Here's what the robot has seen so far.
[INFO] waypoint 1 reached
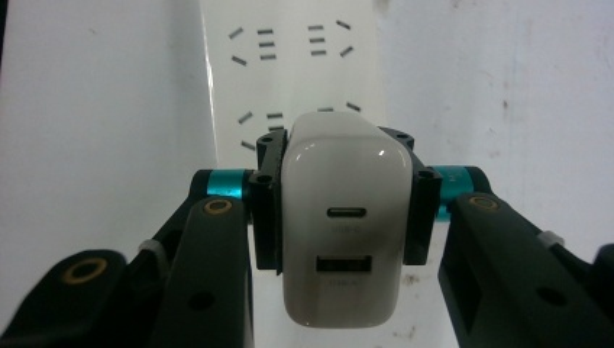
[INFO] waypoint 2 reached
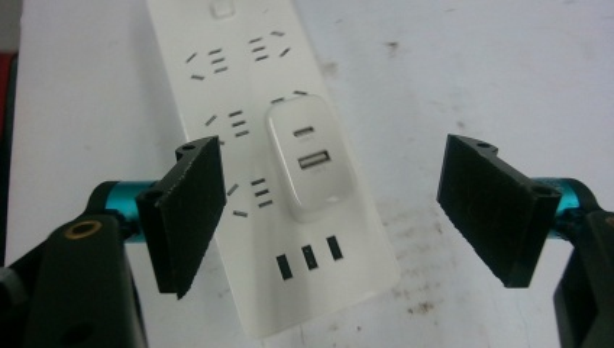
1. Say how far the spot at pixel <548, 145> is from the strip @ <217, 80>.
The spot at pixel <548, 145> and the strip @ <217, 80> sit about 0.228 metres from each other.
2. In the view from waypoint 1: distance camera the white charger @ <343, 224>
The camera sees the white charger @ <343, 224> at a depth of 0.085 metres.
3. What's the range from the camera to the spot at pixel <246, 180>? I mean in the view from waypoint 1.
The photo places the spot at pixel <246, 180> at a depth of 0.095 metres.
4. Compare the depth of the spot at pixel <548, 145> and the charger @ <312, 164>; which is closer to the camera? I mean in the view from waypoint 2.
Depth-wise, of the spot at pixel <548, 145> and the charger @ <312, 164>, the nearer is the charger @ <312, 164>.
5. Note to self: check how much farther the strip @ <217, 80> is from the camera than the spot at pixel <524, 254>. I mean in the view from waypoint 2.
With the spot at pixel <524, 254> set to zero depth, the strip @ <217, 80> sits at 0.109 metres.
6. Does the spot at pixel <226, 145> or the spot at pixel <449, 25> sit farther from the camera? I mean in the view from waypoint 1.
Of the pair the spot at pixel <226, 145> and the spot at pixel <449, 25>, the one farther out is the spot at pixel <449, 25>.
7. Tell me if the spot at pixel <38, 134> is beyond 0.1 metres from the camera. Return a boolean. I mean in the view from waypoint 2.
True
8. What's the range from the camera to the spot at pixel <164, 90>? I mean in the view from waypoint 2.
The spot at pixel <164, 90> lies at roughly 0.214 metres from the camera.
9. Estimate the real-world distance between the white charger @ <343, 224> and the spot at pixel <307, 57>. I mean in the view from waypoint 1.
The white charger @ <343, 224> and the spot at pixel <307, 57> are 0.103 metres apart.
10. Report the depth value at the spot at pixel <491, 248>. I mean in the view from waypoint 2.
The estimated depth of the spot at pixel <491, 248> from the camera is 0.087 metres.
